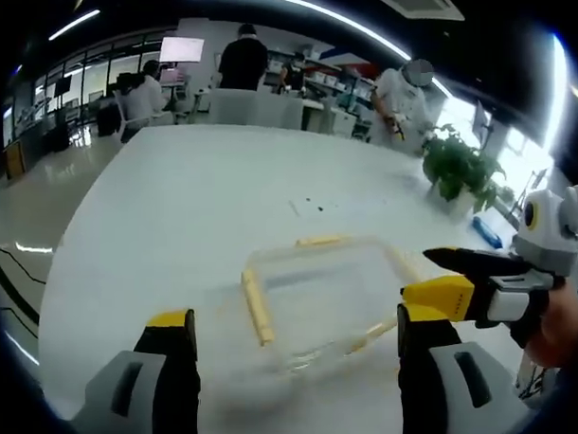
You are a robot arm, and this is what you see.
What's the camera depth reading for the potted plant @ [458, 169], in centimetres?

~47.3 centimeters.

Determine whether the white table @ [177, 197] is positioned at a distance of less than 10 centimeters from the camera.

No.

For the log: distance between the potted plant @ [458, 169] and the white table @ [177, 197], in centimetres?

~77.9 centimeters.

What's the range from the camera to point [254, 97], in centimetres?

~76.7 centimeters.

